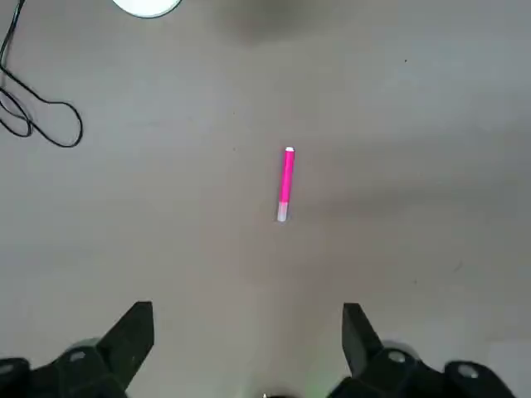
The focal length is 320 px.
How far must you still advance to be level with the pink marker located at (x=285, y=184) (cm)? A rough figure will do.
roughly 41cm
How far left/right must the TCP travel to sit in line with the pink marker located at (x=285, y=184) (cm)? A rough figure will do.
3cm to the right
